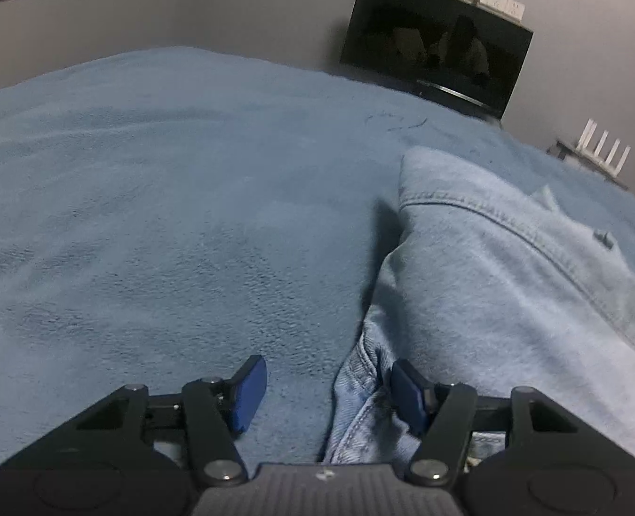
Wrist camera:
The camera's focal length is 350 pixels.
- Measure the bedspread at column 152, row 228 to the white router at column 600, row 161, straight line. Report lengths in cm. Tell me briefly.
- Looks like 186.5 cm.
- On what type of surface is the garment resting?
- A blue fabric cover, apparently on a bed.
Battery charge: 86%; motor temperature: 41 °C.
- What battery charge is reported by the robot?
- 86%
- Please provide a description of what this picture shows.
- A robotic gripper with blue-padded fingers is positioned at a light blue denim garment lying on a blue fabric surface, with a black television and a white object with upright prongs in the background.
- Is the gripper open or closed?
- It is open.
